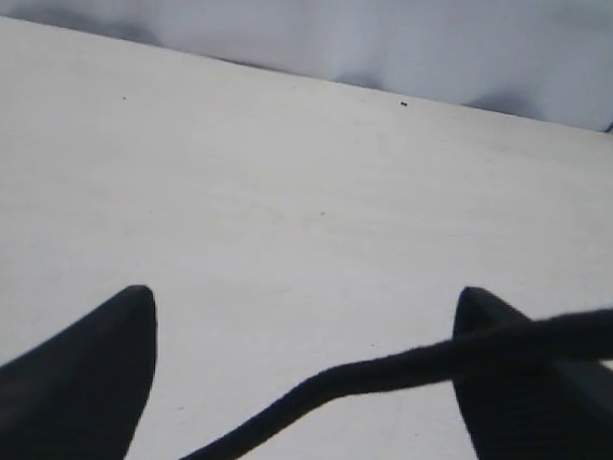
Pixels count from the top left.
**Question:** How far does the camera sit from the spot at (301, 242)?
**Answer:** 15.8 in

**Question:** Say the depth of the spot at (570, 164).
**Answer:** 21.9 in

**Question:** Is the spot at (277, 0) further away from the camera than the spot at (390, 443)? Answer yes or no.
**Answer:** yes

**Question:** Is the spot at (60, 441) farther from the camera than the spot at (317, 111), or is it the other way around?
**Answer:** the spot at (317, 111)

